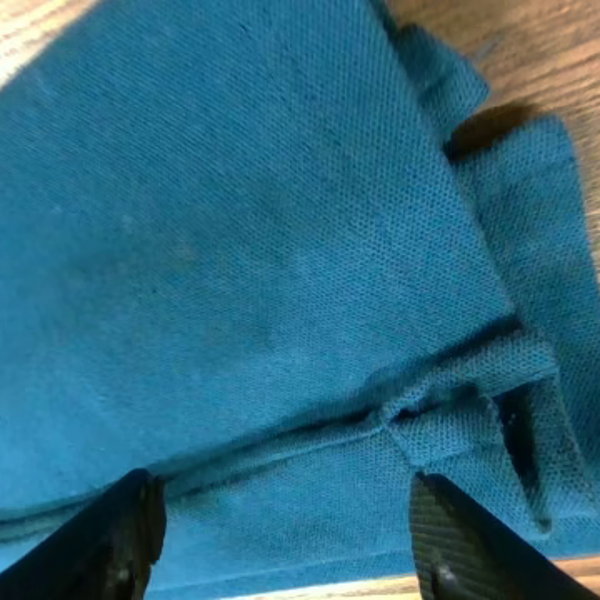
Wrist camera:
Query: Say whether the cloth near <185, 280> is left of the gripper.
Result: yes
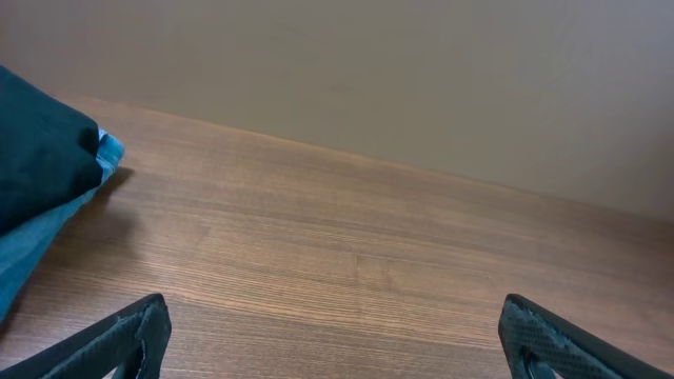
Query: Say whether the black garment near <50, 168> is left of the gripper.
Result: yes
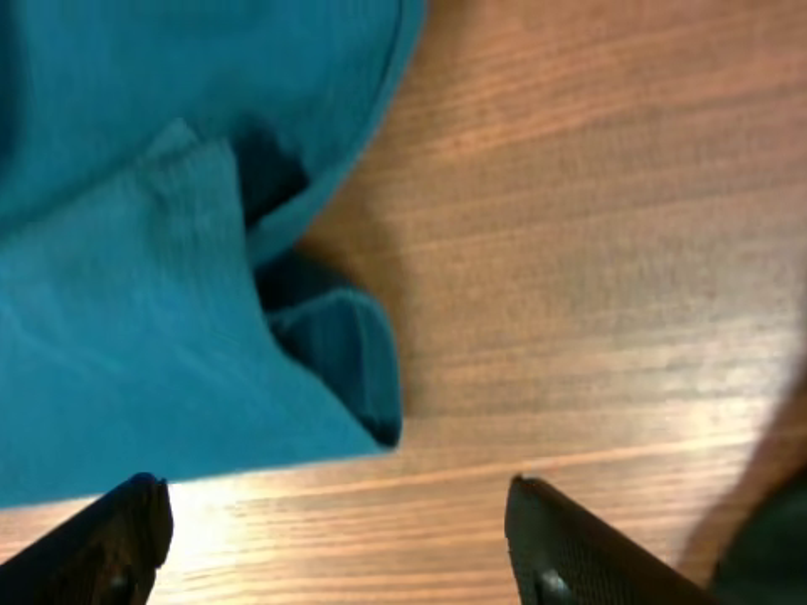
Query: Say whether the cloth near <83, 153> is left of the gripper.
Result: yes
